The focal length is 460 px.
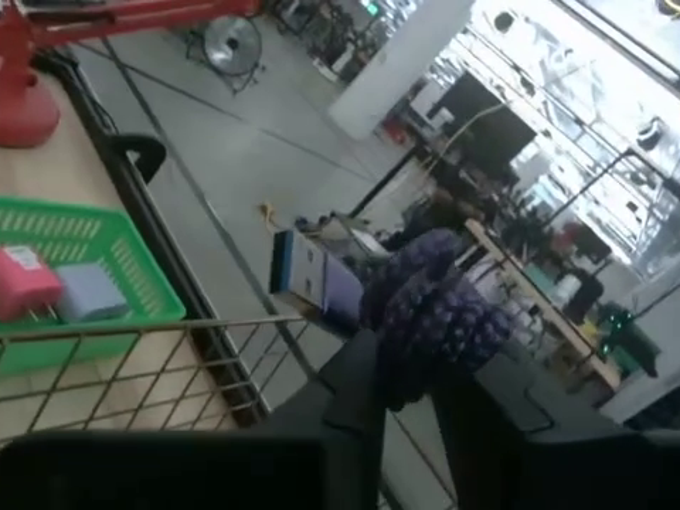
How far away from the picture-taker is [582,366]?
261.4cm

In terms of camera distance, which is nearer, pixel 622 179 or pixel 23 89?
pixel 23 89

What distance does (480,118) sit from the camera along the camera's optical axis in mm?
2964

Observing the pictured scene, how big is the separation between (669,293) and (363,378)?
4.022 metres

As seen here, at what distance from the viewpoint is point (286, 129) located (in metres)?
4.184

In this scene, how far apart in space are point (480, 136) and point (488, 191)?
0.367 metres

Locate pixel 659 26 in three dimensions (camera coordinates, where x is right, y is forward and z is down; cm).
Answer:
(242.6, 333.6, -173.8)

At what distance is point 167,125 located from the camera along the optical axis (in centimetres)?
286.4

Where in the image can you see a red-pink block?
(14, 278)

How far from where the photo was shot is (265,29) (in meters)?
4.658

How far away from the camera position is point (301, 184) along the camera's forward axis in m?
3.733

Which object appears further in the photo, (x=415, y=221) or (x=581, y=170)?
(x=581, y=170)

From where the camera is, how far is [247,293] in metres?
2.205

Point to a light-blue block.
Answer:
(89, 292)

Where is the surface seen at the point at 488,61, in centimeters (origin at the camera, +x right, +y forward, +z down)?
(133.4, 406.1, -173.7)

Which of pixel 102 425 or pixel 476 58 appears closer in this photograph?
pixel 102 425

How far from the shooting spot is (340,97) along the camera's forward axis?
4580mm
